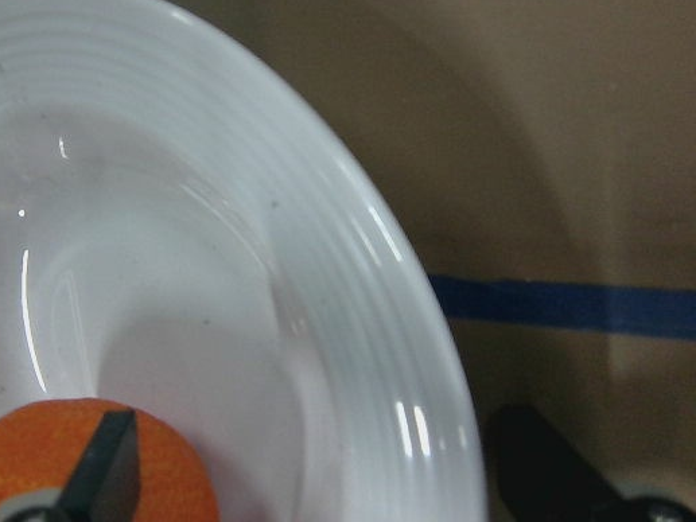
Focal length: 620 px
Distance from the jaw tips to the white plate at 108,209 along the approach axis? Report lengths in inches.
1.1in
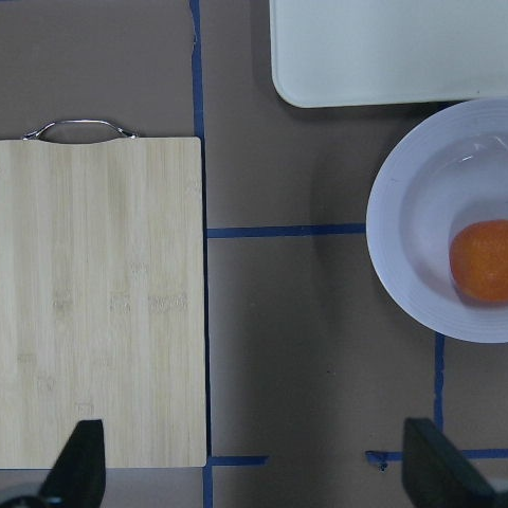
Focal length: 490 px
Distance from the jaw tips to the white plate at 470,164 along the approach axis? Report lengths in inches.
12.5in
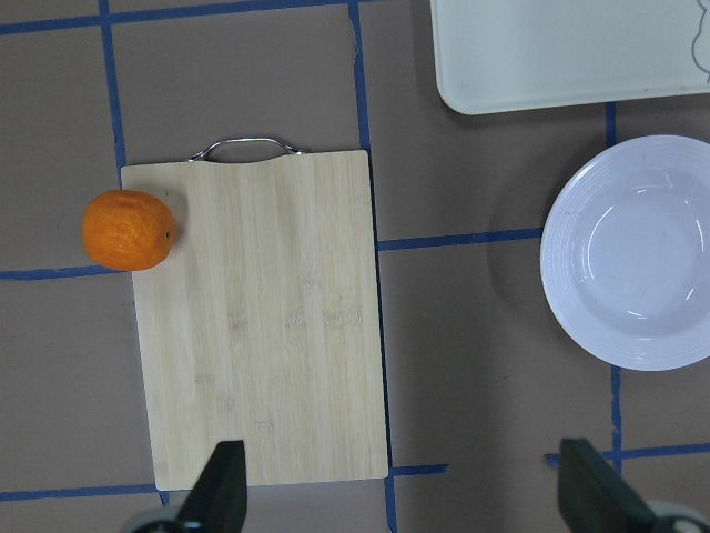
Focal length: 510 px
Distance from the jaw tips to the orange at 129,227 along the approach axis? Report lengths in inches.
11.1in
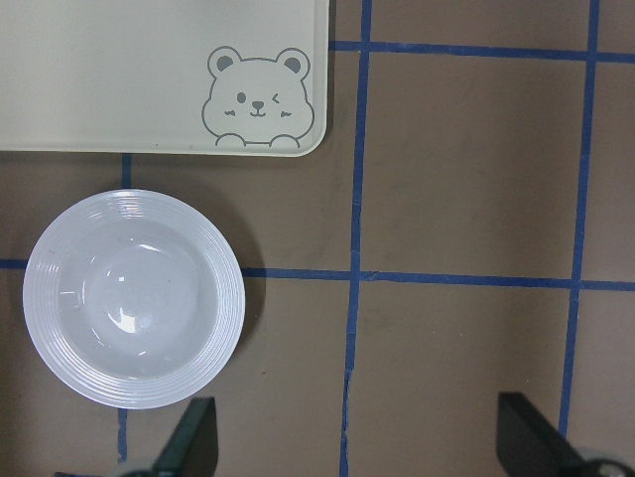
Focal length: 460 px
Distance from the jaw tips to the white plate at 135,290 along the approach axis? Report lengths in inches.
12.9in
